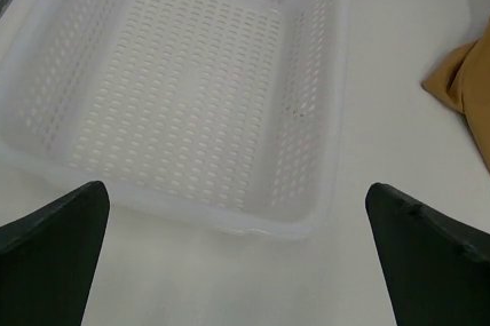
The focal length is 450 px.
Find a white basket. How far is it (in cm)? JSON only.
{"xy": [172, 69], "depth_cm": 47.7}
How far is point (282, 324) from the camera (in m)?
0.392
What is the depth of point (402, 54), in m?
0.584
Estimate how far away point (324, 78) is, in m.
0.413
